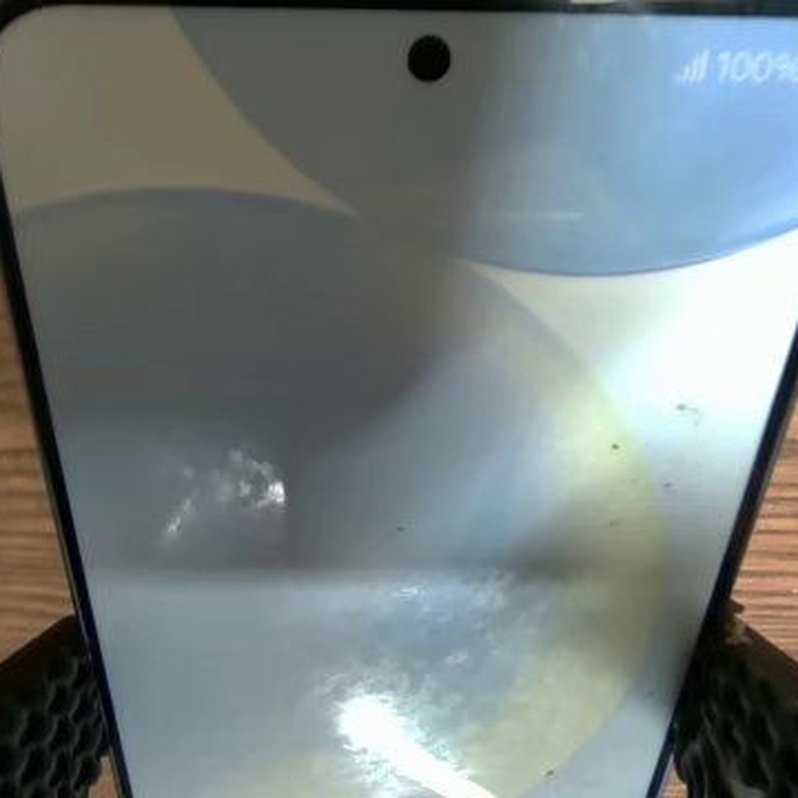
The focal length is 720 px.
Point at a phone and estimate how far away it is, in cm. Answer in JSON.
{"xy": [422, 240], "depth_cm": 6.1}
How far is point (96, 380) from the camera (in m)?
0.067
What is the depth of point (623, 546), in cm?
7.5
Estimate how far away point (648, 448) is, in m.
0.070
